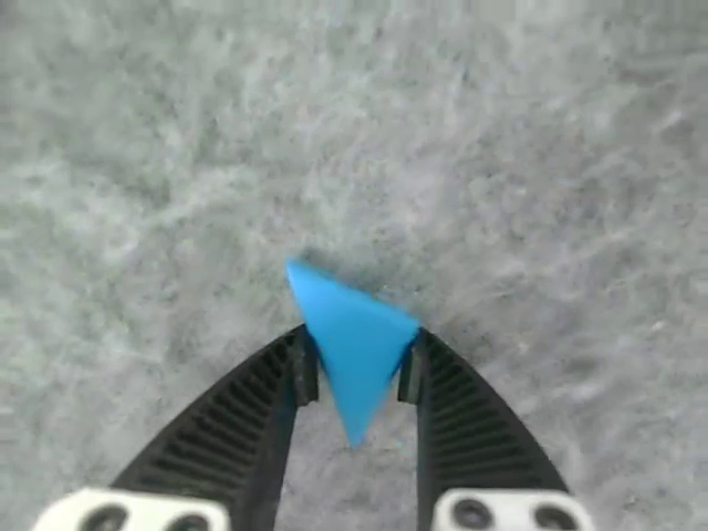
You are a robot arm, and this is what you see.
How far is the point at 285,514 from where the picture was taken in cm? 14.2
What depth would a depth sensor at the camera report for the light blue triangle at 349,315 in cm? 11.7
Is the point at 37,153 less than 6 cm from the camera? No.
